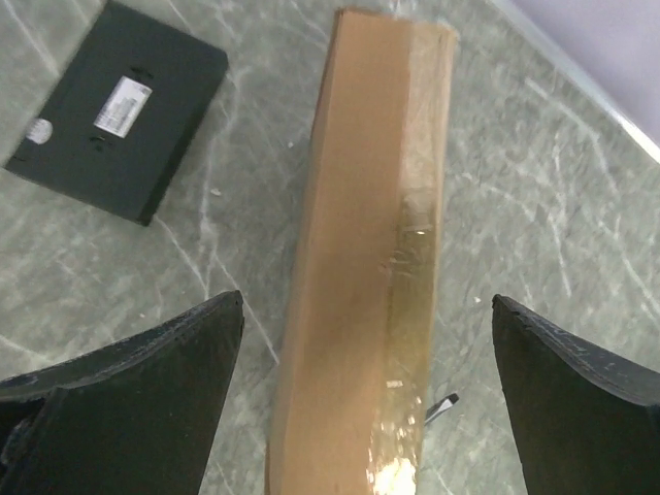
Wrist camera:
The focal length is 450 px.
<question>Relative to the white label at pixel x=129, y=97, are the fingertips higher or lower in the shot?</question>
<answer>lower</answer>
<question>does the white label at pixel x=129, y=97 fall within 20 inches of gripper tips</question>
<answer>yep</answer>
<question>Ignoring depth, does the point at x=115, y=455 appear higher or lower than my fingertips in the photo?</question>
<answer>lower</answer>
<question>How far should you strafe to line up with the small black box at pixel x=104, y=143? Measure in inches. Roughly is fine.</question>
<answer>8 inches left</answer>
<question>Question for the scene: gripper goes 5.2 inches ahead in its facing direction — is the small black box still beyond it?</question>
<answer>yep</answer>
